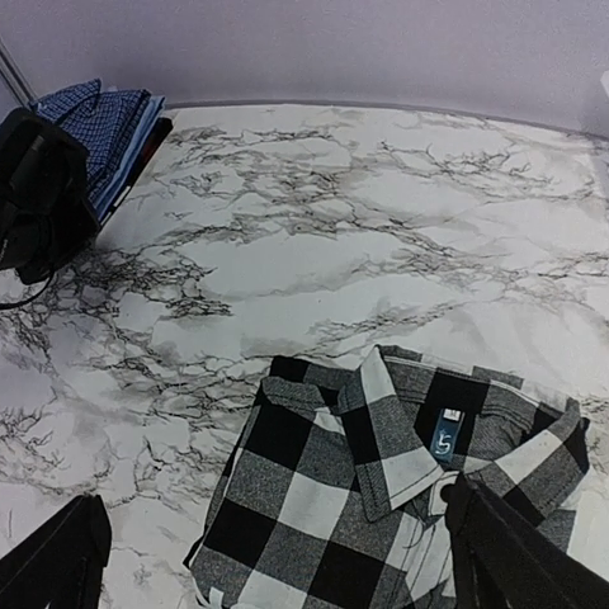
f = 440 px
L/R offset to the cloth @ (327,508) from the tips?
(A) right 3.9 cm
(B) left 3.9 cm
(A) right 3.9 cm
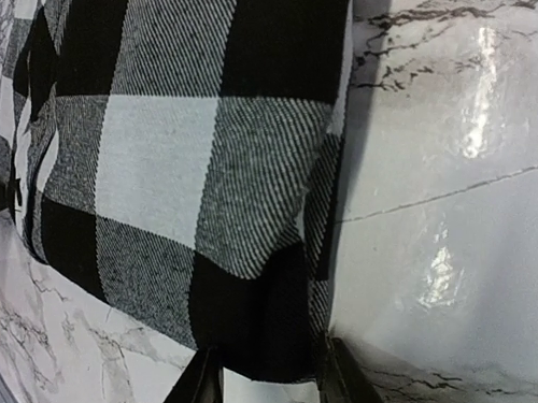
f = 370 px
L/R offset to the cloth @ (178,66) from the tips?
(A) left 2.3 cm
(B) right 2.3 cm
(A) left 2.3 cm
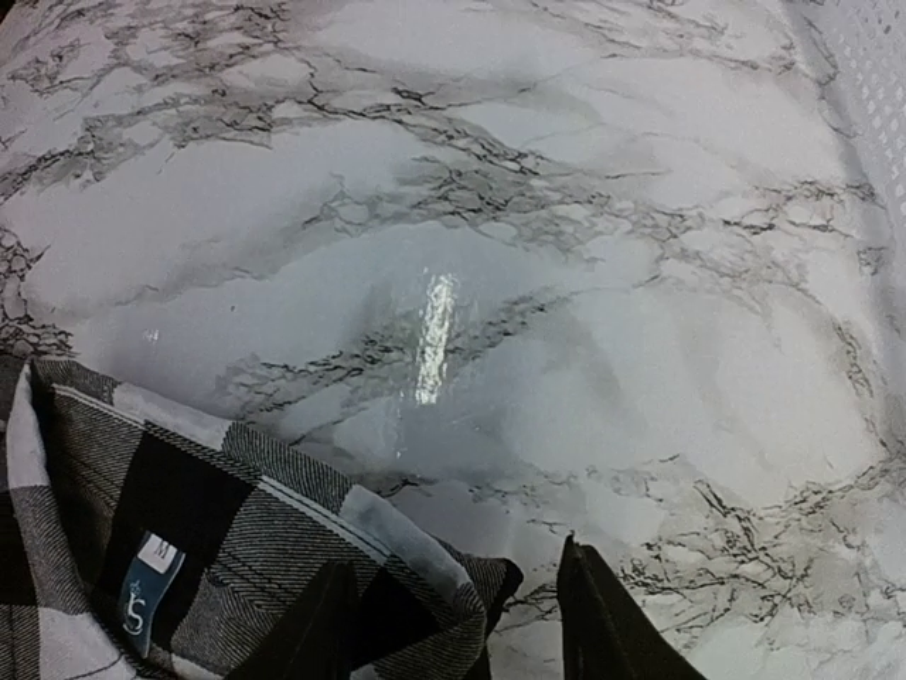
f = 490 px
L/R offset to the cloth @ (95,496) from the tips?
(A) right 10.3 cm
(B) left 10.3 cm
(B) left 10.3 cm
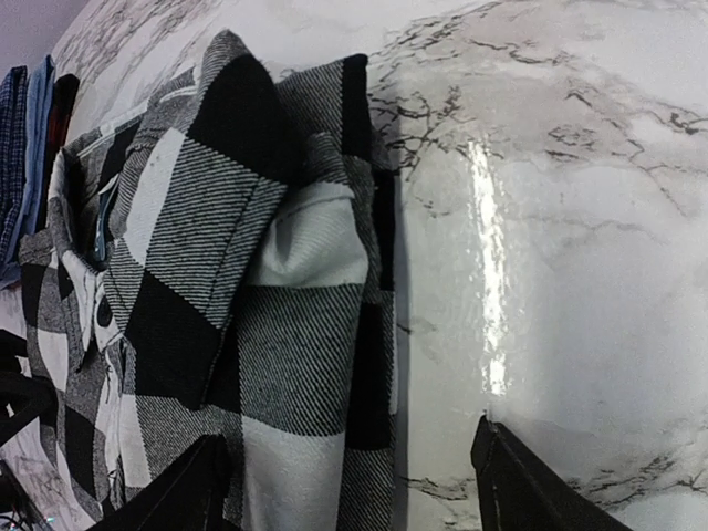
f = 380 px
L/R offset to the cloth @ (235,320) from the tips?
(A) left 2.9 cm
(B) right 2.9 cm
(A) left 2.9 cm
